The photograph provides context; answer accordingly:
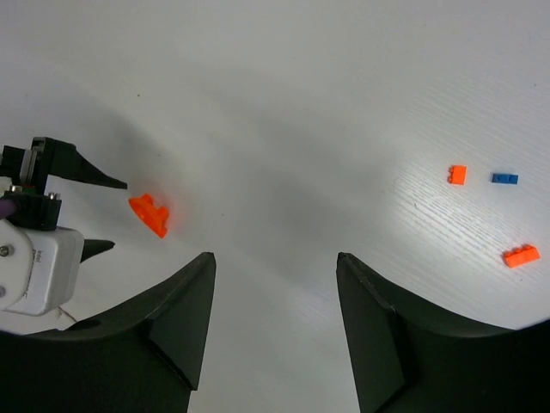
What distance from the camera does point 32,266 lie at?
158 millimetres

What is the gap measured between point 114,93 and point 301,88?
215 mm

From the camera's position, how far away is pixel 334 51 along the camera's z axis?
1.015ft

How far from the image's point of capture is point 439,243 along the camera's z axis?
30.0cm

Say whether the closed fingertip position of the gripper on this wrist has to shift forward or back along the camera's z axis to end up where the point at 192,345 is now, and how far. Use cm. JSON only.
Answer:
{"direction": "back", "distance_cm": 3.9}

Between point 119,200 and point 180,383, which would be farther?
point 119,200

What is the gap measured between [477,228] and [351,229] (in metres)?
0.108

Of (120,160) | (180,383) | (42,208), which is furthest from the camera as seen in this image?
(120,160)

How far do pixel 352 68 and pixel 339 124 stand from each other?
51mm

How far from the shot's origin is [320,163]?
32.2cm

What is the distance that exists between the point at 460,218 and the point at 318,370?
0.202 m

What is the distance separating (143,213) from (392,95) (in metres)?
0.275

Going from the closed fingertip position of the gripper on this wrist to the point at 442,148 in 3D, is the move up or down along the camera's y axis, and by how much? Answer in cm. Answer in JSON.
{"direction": "up", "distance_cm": 7.6}

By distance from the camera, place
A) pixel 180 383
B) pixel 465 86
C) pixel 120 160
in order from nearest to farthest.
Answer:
pixel 180 383
pixel 465 86
pixel 120 160

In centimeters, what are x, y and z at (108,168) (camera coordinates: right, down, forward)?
(-19.9, -4.9, 38.9)

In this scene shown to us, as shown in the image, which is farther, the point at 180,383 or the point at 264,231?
the point at 264,231

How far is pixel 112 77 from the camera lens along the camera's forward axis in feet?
1.236

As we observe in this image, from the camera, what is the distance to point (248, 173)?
343 mm

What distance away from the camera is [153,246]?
0.382 metres

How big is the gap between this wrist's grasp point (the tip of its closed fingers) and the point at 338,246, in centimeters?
18.6

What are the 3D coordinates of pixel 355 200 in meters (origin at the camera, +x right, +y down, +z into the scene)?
(0.069, -0.010, 0.317)

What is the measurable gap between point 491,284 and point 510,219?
0.191ft

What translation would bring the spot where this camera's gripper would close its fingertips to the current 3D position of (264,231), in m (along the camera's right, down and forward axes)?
(-0.014, -0.001, 0.195)

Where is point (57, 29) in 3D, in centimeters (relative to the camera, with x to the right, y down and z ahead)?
(-26.2, -21.1, 39.1)

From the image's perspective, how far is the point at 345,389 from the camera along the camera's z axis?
33.7 centimetres

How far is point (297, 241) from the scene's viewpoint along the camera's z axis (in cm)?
33.6
